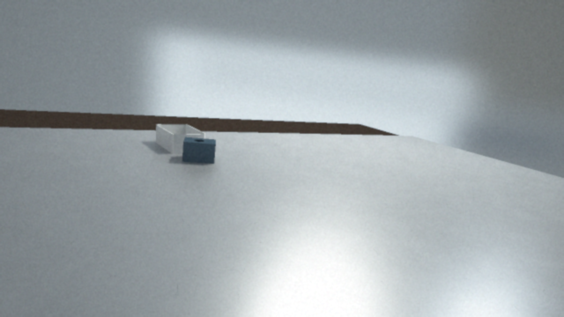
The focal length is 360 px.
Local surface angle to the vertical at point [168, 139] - 0°
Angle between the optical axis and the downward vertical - 76°
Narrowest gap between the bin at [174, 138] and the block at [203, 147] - 2.1 centimeters
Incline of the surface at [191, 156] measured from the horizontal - 90°
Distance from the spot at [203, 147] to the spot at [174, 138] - 8.4 centimeters
